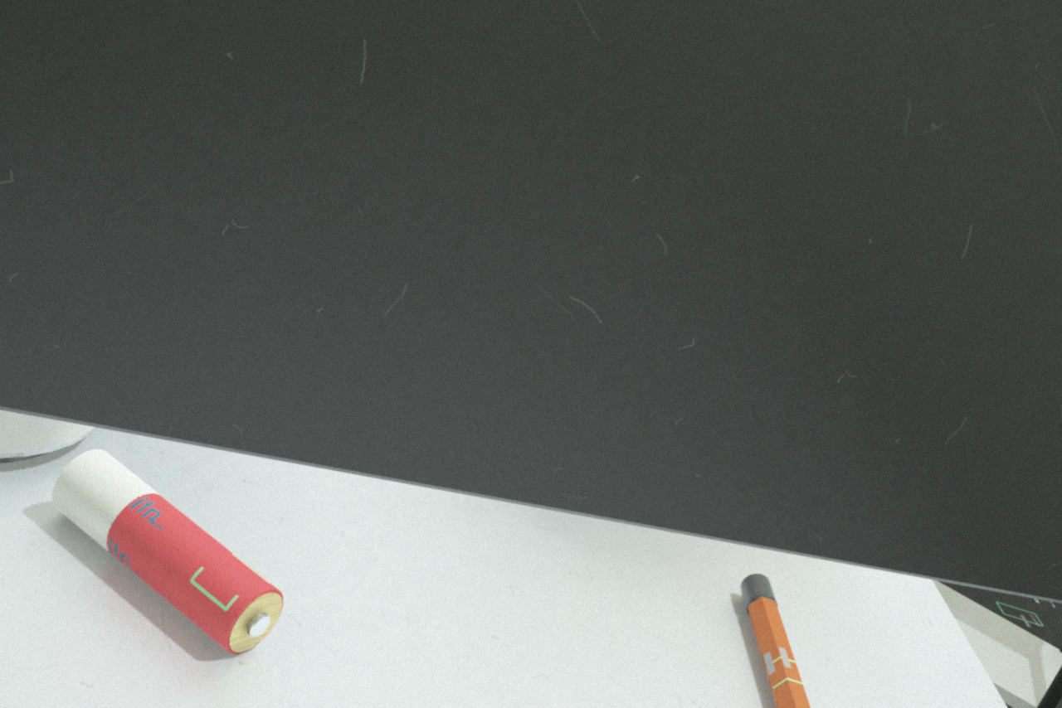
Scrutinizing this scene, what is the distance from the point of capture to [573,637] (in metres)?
0.353

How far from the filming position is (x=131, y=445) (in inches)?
13.98

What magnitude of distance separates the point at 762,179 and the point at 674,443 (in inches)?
1.48

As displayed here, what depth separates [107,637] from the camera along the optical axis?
29.1 cm

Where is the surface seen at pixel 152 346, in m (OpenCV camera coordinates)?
(-0.043, -0.001, 0.186)

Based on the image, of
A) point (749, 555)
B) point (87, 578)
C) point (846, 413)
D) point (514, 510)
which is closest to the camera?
point (846, 413)

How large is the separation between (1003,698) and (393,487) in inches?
69.17

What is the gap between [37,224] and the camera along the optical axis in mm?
176

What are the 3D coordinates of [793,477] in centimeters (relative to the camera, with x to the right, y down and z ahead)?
(3.6, 1.7, 22.4)

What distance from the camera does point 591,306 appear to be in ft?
0.661

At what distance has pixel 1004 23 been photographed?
7.90 inches

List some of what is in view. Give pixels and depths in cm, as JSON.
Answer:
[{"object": "battery", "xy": [168, 551], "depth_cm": 30.2}]

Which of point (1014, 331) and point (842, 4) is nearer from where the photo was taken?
point (842, 4)

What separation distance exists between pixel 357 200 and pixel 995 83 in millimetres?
81

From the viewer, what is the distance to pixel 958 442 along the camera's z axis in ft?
0.756

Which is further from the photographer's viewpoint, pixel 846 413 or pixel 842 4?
pixel 846 413

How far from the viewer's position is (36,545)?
308mm
